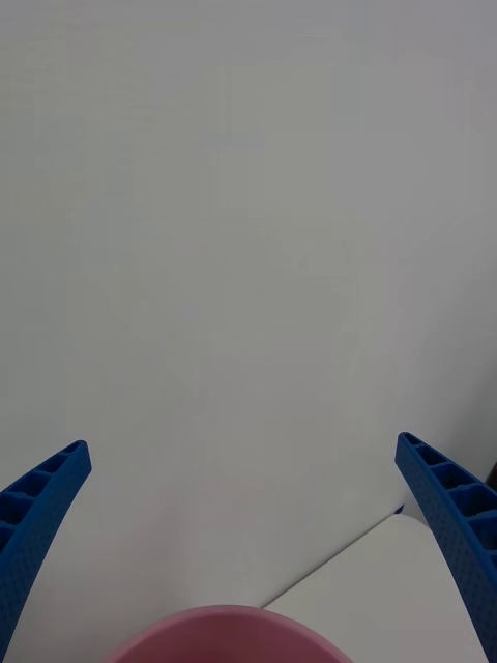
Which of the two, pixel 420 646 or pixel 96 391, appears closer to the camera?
pixel 96 391

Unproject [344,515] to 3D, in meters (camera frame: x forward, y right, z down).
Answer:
(0.508, 0.122, 0.228)

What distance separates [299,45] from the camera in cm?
23.7

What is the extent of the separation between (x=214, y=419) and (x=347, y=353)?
0.149 meters

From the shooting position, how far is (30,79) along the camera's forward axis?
0.561ft

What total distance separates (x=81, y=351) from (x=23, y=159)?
9.8 centimetres

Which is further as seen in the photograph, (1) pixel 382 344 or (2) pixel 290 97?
(1) pixel 382 344

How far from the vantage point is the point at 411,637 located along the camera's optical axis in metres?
0.479

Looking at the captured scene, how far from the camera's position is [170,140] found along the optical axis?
21.3cm

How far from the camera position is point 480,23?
329mm

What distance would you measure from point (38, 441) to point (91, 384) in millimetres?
42

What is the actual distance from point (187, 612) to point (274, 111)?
28.3cm

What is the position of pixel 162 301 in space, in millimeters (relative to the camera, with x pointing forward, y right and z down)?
(242, -50, -19)

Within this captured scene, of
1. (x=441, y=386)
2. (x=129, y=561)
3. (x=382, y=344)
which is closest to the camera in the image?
(x=129, y=561)

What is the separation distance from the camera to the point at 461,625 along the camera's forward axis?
506 millimetres

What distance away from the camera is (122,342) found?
0.236 metres

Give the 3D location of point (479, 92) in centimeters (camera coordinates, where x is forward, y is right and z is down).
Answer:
(35.9, 20.8, -21.5)

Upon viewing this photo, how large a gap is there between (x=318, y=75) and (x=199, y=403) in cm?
22.9

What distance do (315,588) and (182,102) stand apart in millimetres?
548

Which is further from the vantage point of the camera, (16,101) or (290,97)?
(290,97)

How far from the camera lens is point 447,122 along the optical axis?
349 mm

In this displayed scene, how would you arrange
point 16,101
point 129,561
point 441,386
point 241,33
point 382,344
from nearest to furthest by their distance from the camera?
1. point 16,101
2. point 241,33
3. point 129,561
4. point 382,344
5. point 441,386

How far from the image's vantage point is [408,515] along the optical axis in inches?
26.54
